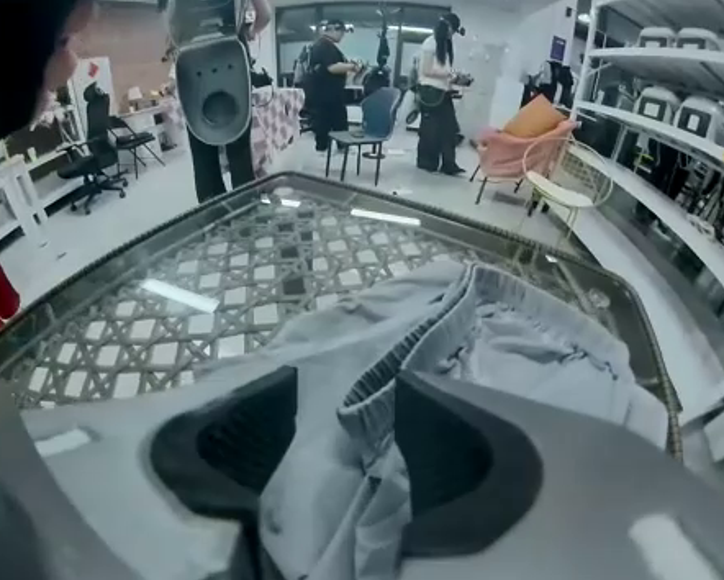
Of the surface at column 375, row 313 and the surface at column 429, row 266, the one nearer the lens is the surface at column 375, row 313.
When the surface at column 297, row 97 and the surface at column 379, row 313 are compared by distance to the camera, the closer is the surface at column 379, row 313.
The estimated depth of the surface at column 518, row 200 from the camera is 214.4 cm.
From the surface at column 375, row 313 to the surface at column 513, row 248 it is 23.4 cm.
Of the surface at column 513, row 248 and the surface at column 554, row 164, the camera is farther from the surface at column 554, row 164.
